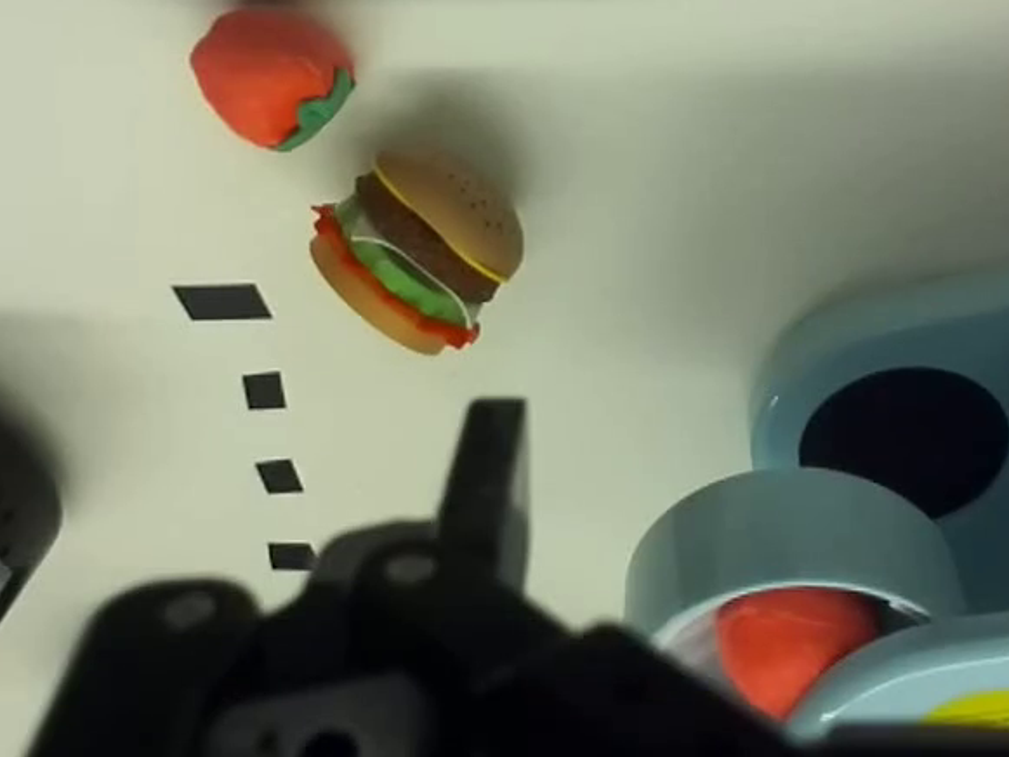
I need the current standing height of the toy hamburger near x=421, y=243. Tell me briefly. Its top is 0.080 m up.
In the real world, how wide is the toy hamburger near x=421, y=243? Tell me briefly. 0.065 m wide.
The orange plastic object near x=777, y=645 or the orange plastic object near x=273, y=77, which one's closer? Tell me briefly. Going with the orange plastic object near x=777, y=645.
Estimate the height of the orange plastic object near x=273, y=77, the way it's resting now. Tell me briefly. I'd say 0.049 m.
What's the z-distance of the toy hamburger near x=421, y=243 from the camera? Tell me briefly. I'd say 0.463 m.
